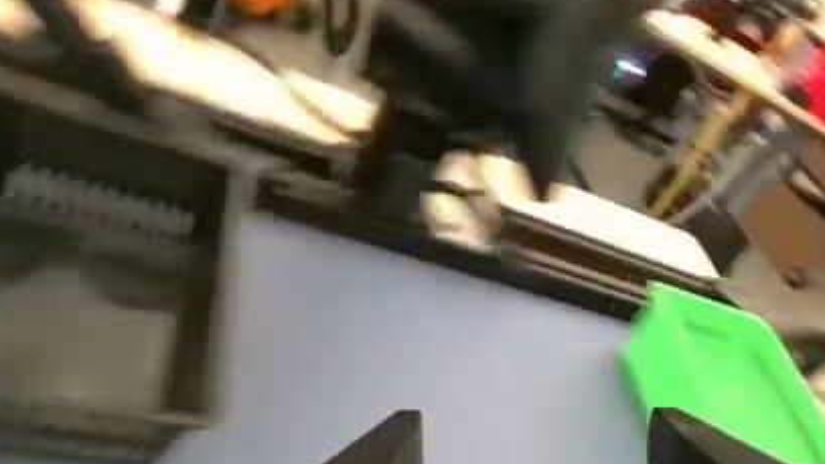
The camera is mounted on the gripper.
What distance along the pointing axis separates the jaws from the black basket near (31, 286)? 15.3 cm
Is the black basket near (31, 286) located on the left relative to the gripper in this image? Yes or no? Yes
